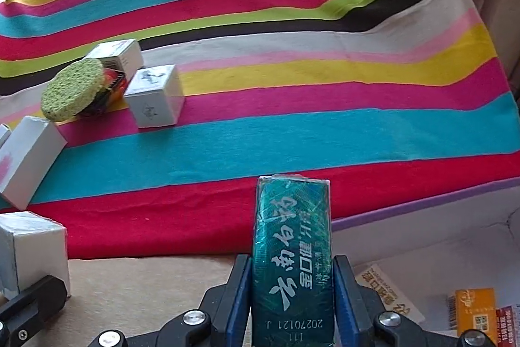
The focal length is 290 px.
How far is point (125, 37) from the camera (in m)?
0.360
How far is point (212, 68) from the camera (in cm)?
29.4
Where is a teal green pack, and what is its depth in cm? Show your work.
Position in the image: (294, 262)
Opposite edges: (253, 263), (331, 263)
Size in pixels = 331 - 253 = 78 px
Actual size ≈ 2.9 cm
Depth = focal length × actual size / size in pixels = 290 × 2.9 / 78 = 10.8 cm
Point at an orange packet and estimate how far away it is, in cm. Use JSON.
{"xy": [476, 309], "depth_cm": 22.3}
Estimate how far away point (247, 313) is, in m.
0.094
